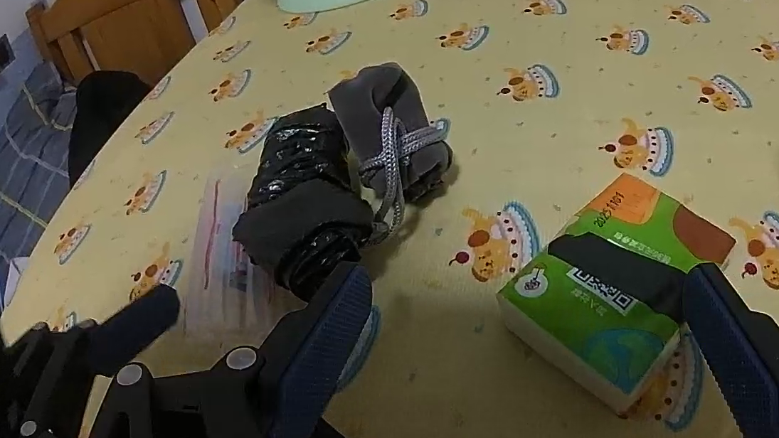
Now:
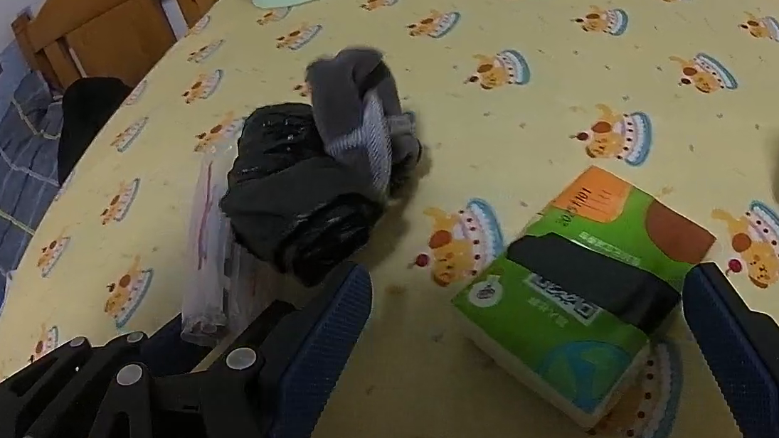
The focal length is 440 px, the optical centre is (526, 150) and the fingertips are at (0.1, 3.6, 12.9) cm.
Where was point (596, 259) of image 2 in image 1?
[630, 256]
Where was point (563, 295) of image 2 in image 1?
[602, 287]
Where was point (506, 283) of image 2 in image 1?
[551, 276]
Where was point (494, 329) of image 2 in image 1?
[540, 317]
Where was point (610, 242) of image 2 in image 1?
[642, 242]
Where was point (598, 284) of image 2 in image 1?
[633, 278]
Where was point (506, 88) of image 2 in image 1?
[537, 100]
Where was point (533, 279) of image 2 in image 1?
[574, 273]
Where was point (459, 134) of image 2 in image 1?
[494, 141]
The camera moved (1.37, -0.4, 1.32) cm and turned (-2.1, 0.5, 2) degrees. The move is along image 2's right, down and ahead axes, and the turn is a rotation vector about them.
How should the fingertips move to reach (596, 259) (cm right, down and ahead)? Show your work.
In image 1: (630, 256)
Lens distortion: too large to triangulate
Depth ≈ 13.1 cm
Right of the camera ≈ 2.2 cm
Down from the camera ≈ 3.4 cm
Offset = (right, down, depth) - fingertips = (2.2, 3.4, 13.1) - (0.1, 3.6, 12.9) = (2.1, -0.2, 0.2) cm
Between the fingers? maybe
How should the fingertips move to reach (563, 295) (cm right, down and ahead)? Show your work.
In image 1: (602, 287)
Lens distortion: small
Corrected for the turn = (602, 287) rotated by (2.1, -0.5, -2) degrees = (602, 267)
Shift in x = 602 - 563 = 39 px
Pixels from centre = 602 - 526 = 76 px
Depth = (focal length × move right - pixels from centre × move ahead) / shift = (440 × 1.37 - 76 × 1.32) / 39 = (602.8 - 100.32) / 39 = 502.48 / 39 = 12.9 cm
Right of the camera ≈ 1.1 cm
Down from the camera ≈ 4.5 cm
Offset = (right, down, depth) - fingertips = (1.1, 4.5, 12.9) - (0.1, 3.6, 12.9) = (1.0, 0.9, 0.0) cm
Between the fingers? yes
